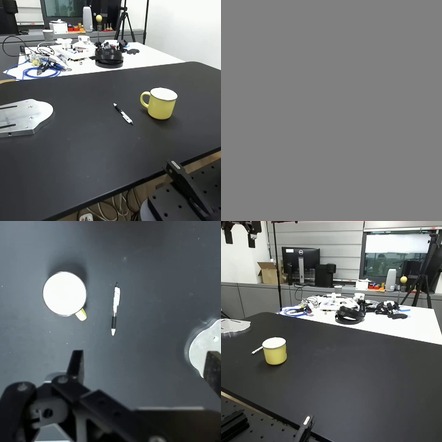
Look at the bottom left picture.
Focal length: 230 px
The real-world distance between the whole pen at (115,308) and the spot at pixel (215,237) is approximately 30.9 cm.
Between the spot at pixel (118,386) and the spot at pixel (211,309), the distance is 35.0 cm.
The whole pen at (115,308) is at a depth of 59.9 cm.
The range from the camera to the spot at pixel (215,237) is 58.2 cm.
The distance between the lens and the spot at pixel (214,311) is 65.1 cm.
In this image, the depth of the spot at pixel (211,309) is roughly 64.7 cm.
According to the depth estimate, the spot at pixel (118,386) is 68.5 cm from the camera.
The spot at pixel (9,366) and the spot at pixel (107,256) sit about 39.1 cm from each other.
